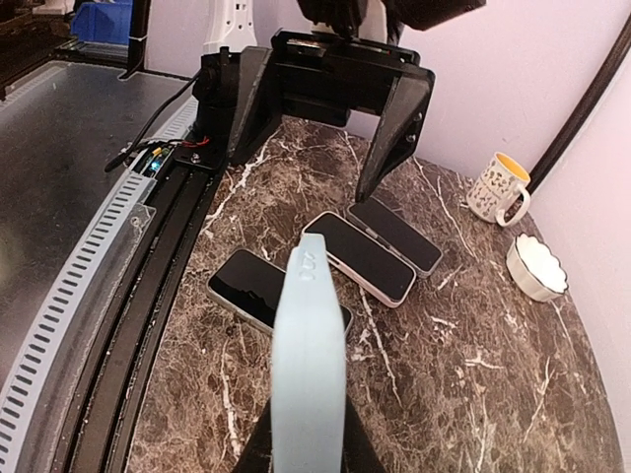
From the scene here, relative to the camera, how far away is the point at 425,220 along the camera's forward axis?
1.774 feet

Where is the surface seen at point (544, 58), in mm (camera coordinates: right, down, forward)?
(535, -401, 553)

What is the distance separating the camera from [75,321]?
0.846 ft

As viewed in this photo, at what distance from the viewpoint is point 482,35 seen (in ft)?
1.798

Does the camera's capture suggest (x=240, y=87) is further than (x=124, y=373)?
No

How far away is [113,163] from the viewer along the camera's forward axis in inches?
15.73

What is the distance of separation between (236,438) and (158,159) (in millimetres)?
373

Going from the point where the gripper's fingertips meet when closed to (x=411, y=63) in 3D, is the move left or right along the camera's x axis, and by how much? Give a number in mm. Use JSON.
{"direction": "right", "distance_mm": 65}

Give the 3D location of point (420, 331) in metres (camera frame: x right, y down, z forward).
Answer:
(0.136, 0.112, 0.377)

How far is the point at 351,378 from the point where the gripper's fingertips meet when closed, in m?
0.240

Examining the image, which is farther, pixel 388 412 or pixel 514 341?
pixel 514 341

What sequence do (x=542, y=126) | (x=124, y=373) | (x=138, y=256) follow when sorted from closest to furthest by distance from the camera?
(x=124, y=373), (x=138, y=256), (x=542, y=126)

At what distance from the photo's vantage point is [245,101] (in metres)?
0.185

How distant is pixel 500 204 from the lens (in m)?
0.571

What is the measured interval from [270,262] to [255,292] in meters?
0.052

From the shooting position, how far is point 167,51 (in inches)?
24.09

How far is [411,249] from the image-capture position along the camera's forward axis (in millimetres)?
458

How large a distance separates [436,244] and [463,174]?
387 mm

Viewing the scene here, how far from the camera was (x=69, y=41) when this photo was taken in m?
0.648

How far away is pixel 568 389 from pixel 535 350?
9.1 cm

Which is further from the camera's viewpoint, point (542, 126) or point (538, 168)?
point (538, 168)

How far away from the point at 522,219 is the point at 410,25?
0.649 metres

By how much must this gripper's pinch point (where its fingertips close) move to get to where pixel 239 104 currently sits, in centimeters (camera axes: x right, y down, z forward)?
(-4.0, -13.0, 9.2)

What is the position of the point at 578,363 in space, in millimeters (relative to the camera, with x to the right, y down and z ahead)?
(464, 215, 418)

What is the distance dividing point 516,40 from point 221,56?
0.608 meters

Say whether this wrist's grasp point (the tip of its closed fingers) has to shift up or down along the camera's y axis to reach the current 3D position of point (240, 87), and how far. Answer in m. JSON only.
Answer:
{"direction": "up", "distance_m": 0.143}

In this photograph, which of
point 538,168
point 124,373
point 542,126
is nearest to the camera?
point 124,373
